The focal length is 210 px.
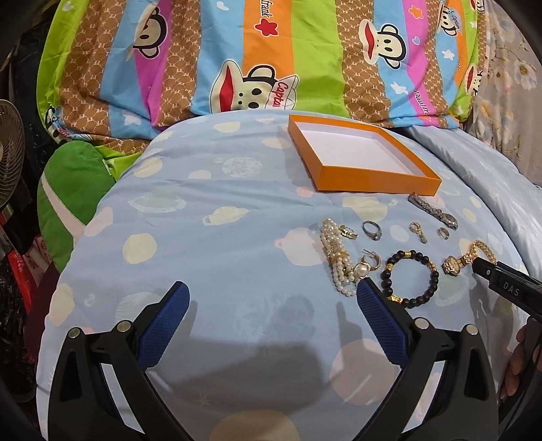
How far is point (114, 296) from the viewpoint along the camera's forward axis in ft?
0.40

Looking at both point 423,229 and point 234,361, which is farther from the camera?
point 423,229

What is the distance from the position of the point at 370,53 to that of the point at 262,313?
739 mm

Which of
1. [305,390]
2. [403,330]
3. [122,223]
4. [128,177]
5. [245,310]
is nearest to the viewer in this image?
[403,330]

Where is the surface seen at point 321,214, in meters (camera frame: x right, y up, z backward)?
(0.050, 0.005, -0.202)

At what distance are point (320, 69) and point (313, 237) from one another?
19.19 inches

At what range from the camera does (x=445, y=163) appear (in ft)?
1.23

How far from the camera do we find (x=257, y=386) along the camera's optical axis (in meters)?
0.09

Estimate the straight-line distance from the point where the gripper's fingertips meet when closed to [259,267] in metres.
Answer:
0.03

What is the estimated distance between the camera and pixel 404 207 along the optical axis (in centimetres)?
21.9

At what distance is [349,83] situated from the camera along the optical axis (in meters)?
0.46

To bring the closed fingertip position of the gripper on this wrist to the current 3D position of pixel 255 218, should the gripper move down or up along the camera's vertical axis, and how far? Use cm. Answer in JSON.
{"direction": "up", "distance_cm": 3.7}

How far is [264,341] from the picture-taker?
0.379 feet

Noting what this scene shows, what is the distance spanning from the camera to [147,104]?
1.376 feet

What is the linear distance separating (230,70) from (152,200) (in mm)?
373

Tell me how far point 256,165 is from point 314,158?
76 mm

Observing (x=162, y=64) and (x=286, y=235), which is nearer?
(x=286, y=235)

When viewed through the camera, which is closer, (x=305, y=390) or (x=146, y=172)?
(x=305, y=390)

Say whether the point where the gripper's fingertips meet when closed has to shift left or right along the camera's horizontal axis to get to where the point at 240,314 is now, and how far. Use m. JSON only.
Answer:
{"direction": "left", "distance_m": 0.020}

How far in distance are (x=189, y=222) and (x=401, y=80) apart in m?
0.73

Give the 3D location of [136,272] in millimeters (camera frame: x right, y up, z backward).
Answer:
(-110, -42, -141)

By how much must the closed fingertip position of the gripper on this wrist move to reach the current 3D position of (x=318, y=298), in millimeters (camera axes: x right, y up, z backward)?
(34, -21, -9)

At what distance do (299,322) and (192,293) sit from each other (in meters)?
0.08

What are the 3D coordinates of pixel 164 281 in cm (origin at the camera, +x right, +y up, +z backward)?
(-8.1, -4.7, -13.9)

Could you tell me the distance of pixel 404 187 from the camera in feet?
0.76

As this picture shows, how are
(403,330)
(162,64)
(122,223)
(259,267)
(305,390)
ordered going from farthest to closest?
(162,64) > (122,223) > (259,267) > (305,390) > (403,330)

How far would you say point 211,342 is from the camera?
0.368 ft
